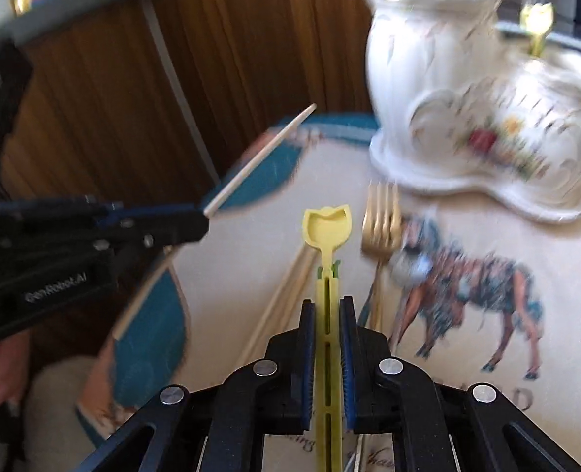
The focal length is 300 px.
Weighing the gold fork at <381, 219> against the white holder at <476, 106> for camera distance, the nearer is the white holder.
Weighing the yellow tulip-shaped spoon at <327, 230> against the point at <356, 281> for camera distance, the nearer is the yellow tulip-shaped spoon at <327, 230>.
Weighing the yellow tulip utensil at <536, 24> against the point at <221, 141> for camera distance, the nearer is the yellow tulip utensil at <536, 24>.
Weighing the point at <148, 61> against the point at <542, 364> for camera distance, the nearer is the point at <542, 364>.
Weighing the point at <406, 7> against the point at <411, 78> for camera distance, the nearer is the point at <406, 7>.
